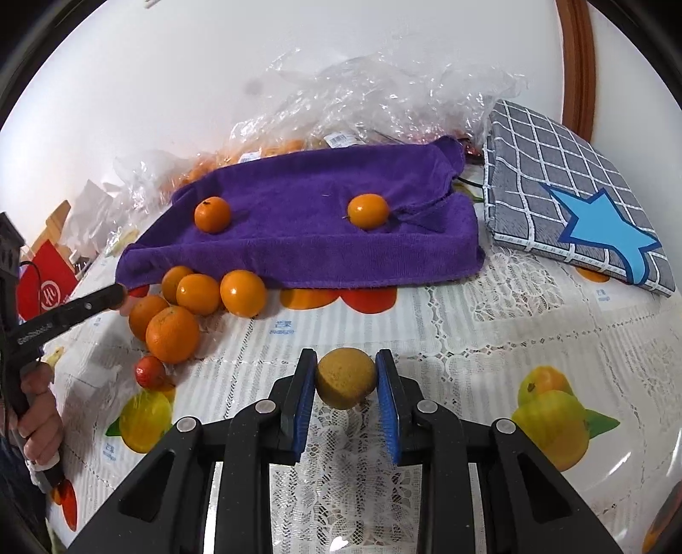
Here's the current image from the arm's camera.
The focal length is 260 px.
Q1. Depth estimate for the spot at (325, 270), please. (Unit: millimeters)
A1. Looks like 172 mm.

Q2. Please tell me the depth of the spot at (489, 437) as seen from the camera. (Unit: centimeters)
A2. It's roughly 6.2 cm from the lens.

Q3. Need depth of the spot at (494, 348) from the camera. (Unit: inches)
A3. Depth: 5.1 in.

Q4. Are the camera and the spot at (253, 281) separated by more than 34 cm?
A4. no

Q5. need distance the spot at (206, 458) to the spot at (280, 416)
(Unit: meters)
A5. About 0.028 m apart.

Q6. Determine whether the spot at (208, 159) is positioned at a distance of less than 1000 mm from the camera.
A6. yes

